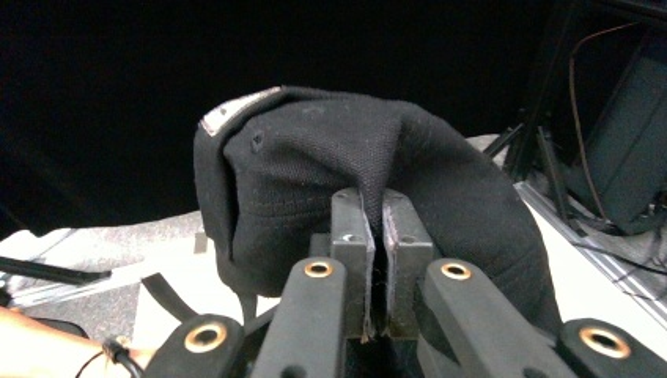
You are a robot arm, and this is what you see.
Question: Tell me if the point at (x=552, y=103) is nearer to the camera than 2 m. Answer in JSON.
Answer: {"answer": true}

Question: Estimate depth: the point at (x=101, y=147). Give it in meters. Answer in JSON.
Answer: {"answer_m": 1.041}

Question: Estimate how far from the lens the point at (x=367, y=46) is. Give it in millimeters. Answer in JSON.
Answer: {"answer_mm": 1072}

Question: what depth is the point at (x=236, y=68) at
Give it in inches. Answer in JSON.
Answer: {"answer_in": 39.4}

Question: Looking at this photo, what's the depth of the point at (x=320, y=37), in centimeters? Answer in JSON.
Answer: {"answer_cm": 101.4}

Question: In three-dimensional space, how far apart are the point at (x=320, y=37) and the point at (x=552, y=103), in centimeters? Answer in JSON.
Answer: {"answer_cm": 93.6}

